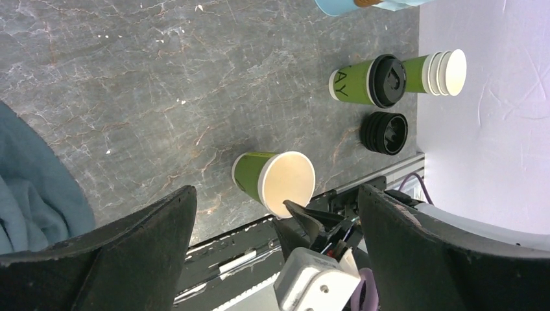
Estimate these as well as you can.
- Would you say the blue cloth at 47,214 or the black lid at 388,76 is farther from the gripper's fingertips?
- The black lid.
- To get to the blue cloth at 47,214 in this view, which way must the lidless green cup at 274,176 slide, left or right?
- Left.
- Does the black lid need to move down or up in the image so that it reaches the lidless green cup?
- Down.
